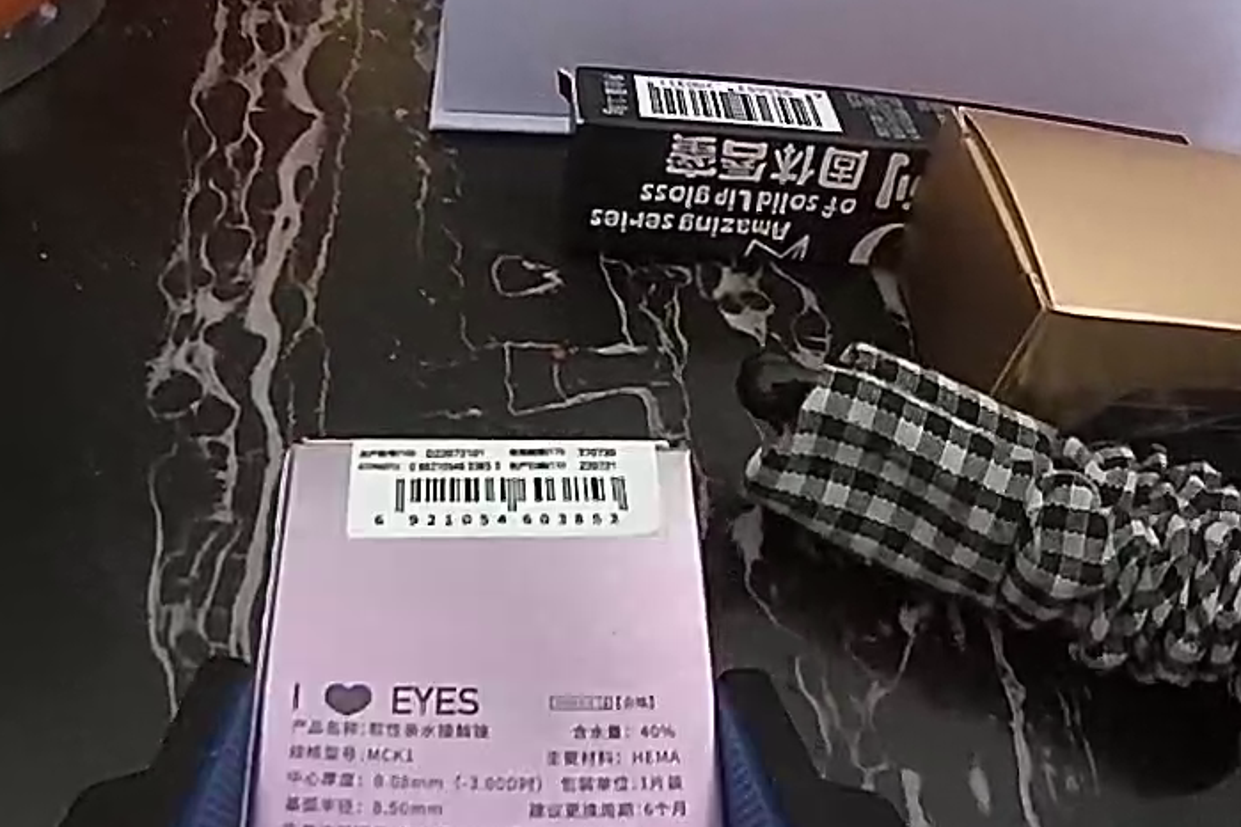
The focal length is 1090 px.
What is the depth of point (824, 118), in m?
0.16
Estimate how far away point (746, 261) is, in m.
0.18
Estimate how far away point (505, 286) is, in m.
0.17
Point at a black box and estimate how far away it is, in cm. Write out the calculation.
Pixel: (728, 169)
Edge pixels: (745, 260), (760, 83)
Span in pixels = sqrt((760 - 745)**2 + (260 - 83)**2) = 178 px
True span ~ 2.9 cm
Distance = focal length * true span / span in pixels = 1090 * 2.9 / 178 = 17.8 cm
